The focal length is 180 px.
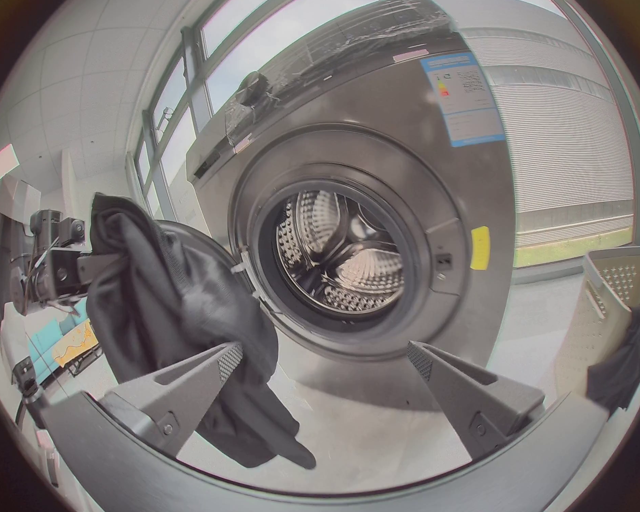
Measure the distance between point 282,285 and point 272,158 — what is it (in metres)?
0.283

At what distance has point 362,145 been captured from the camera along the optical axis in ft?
0.624

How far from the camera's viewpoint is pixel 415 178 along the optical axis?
7.10 inches

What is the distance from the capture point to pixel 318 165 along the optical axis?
0.231m

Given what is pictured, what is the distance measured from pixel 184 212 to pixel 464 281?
2484 millimetres

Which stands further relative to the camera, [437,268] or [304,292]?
[304,292]

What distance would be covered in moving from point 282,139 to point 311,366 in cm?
54.0

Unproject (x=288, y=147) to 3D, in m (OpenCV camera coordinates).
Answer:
(-0.048, -0.161, 0.235)

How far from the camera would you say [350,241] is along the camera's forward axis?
56.9 centimetres

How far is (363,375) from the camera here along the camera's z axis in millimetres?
368

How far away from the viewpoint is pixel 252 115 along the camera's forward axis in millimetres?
222

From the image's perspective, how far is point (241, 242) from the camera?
379 millimetres

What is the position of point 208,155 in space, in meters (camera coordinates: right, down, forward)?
(-0.229, -0.205, 0.297)

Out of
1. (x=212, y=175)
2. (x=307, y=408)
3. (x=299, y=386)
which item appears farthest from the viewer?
(x=299, y=386)

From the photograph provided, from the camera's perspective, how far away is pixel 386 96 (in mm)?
148

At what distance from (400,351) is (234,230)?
42.6 centimetres

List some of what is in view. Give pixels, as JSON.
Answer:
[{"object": "garment", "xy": [177, 314]}]

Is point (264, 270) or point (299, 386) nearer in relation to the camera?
point (264, 270)
